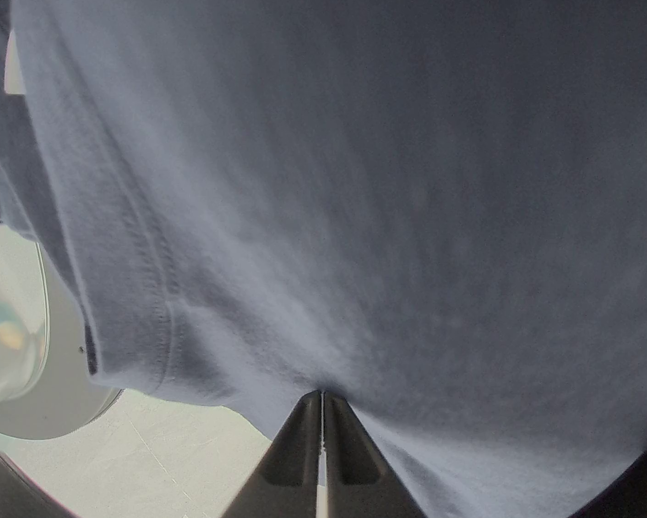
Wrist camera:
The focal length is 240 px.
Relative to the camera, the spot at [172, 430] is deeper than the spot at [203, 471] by 3.4 inches.
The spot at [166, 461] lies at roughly 12.3 inches from the camera.
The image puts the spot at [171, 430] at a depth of 14.9 inches.
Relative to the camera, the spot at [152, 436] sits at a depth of 14.6 inches.
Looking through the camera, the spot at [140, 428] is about 15.5 inches away.
